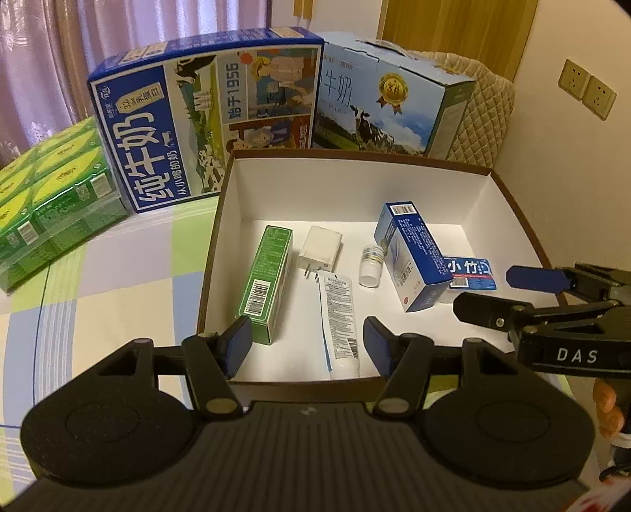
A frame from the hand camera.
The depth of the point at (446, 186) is 36.0cm.
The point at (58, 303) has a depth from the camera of 28.7cm.
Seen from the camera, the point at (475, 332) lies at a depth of 31.1cm.
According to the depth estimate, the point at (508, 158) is 72.4cm from the camera.
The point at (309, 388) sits 16.9cm from the camera.
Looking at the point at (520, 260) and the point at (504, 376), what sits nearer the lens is the point at (504, 376).
